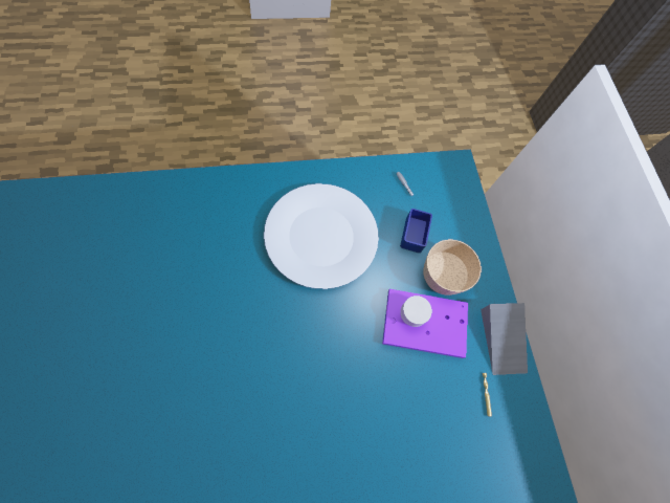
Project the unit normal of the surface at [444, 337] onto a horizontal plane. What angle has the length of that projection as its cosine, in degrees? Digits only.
90

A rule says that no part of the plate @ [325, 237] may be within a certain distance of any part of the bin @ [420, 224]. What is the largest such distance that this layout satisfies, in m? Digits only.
0.047

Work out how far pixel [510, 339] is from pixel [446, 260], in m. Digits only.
0.185

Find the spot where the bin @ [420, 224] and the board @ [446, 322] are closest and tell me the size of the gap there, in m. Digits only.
0.088

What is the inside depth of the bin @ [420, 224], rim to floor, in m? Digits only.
0.033

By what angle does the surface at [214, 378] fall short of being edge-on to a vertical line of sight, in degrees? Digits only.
90

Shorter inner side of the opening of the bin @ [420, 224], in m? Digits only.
0.039

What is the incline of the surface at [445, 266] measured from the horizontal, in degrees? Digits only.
0

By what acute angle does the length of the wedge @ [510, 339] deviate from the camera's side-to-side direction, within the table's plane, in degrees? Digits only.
87

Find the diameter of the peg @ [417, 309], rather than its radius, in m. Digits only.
0.051

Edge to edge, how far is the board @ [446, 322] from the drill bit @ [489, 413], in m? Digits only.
0.040

